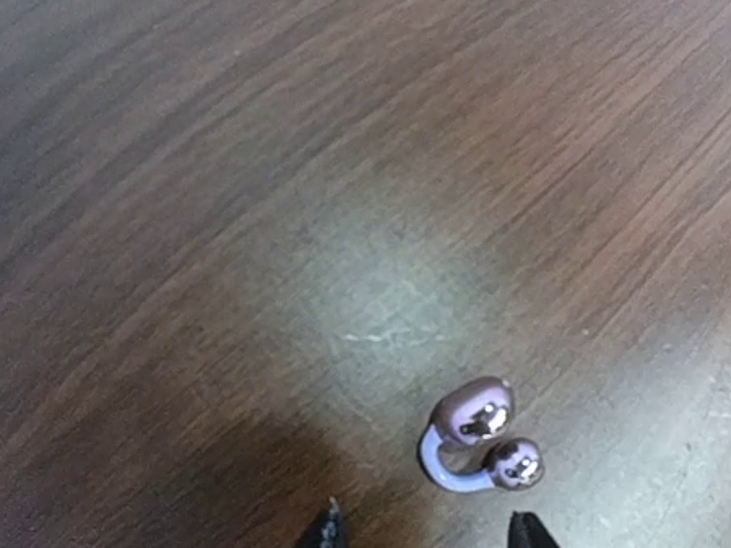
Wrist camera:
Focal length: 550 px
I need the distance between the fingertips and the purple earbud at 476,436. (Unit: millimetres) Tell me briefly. About 32mm.
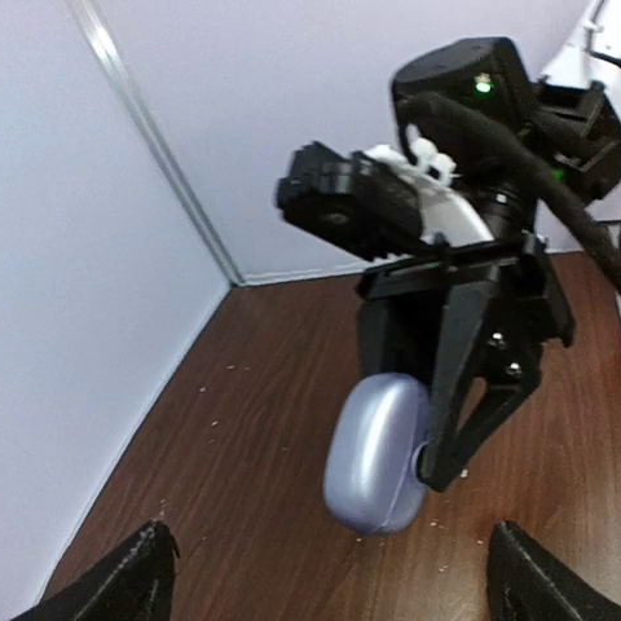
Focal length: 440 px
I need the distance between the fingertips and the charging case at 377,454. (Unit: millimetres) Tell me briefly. About 59mm.
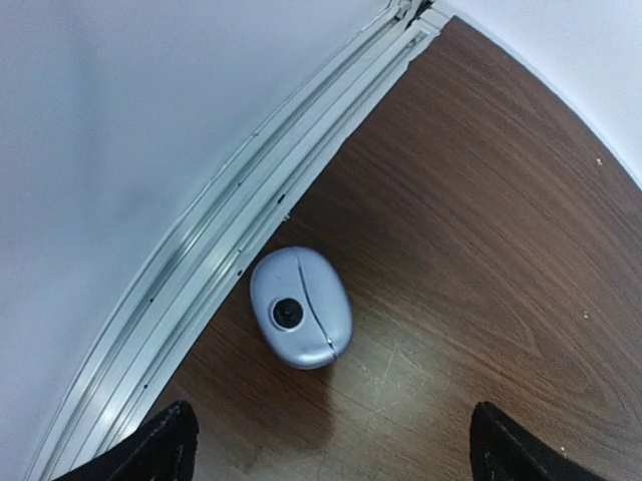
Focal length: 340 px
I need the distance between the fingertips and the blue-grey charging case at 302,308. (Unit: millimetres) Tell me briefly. About 72mm.
